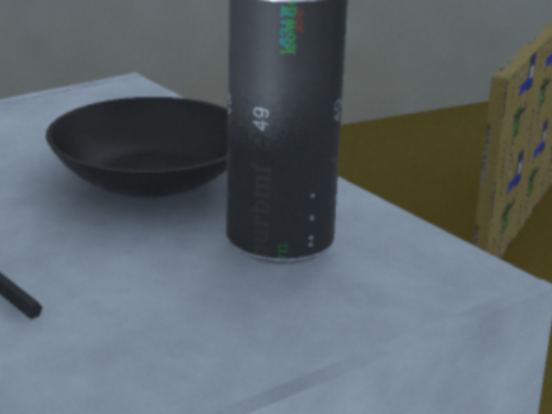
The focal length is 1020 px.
Check if the point at (198, 234) is closer to camera than the point at (236, 14).
Answer:
no
What is the depth value of the can @ (285, 111) in mm? Number only.
Answer:
455
What's the camera depth reading for the point at (466, 286) in mm? Number only.
Answer:
482
Let me know whether the bowl @ (142, 144) is farther from the camera than 300 mm.
Answer:
yes
What's the camera's distance to the point at (478, 312) in mm? Number only.
Answer:
461
